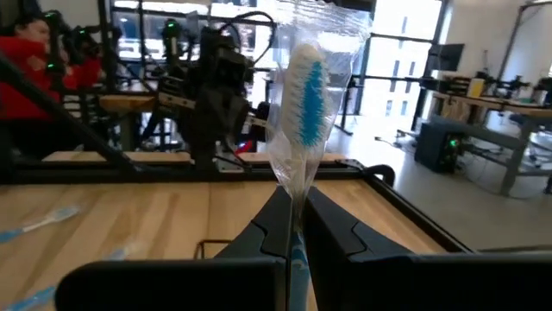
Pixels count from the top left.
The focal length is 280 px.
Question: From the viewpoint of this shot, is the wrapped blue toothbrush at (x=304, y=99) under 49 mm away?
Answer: Nope.

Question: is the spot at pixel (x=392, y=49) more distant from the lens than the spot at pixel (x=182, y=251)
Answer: Yep.

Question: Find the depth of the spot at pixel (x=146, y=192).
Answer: 518 mm.

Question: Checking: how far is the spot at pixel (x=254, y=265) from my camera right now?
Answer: 35 mm.

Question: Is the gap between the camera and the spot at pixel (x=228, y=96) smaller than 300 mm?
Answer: Nope.

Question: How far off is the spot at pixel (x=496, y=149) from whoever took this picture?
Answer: 2851 mm.

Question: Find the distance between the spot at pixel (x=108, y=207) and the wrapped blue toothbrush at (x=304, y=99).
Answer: 473 mm.

